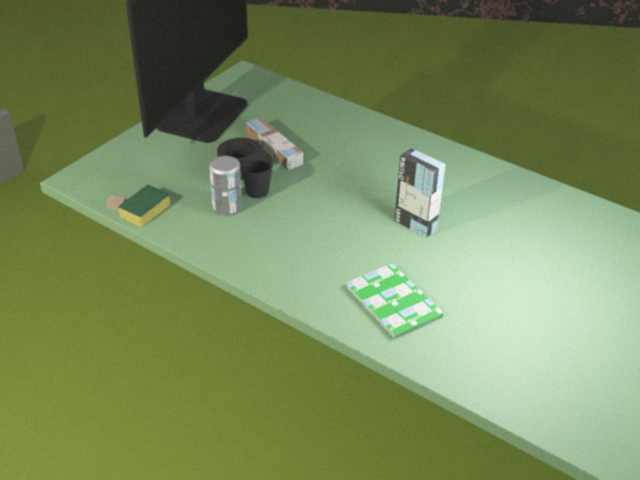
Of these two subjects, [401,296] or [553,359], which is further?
[401,296]

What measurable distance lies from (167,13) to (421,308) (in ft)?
2.865

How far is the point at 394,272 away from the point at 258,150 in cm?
48.9

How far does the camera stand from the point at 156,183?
2.075 meters

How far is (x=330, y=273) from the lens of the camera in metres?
1.845

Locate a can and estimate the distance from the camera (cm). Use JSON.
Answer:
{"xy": [225, 185], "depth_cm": 192.6}

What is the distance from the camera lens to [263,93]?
239.4 cm

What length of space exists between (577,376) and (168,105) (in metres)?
1.112

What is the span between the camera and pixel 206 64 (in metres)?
2.235

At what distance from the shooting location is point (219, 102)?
2336 mm

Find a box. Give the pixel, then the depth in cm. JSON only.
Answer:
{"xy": [418, 192], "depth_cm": 188.3}

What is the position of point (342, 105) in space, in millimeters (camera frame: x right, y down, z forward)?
(60, -356, 2353)

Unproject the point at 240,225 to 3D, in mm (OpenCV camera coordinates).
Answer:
(-175, -32, 1961)

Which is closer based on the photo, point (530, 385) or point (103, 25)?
point (530, 385)

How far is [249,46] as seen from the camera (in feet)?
13.347

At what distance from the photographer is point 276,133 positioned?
7.147 ft

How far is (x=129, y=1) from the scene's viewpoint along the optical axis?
72.33 inches

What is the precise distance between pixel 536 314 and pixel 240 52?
2.595 metres
